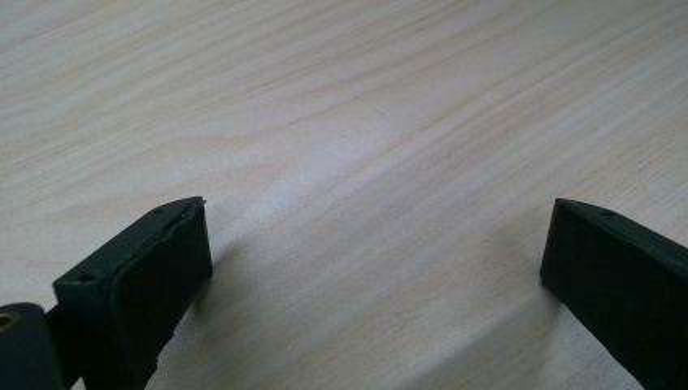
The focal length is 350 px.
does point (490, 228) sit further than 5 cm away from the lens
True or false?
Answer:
True.
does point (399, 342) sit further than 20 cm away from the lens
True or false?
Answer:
False.
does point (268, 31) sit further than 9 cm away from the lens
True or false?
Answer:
True.
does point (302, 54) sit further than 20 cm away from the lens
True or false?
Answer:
False.
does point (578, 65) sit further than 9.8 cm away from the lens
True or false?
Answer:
True.
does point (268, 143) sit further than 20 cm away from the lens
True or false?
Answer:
False.
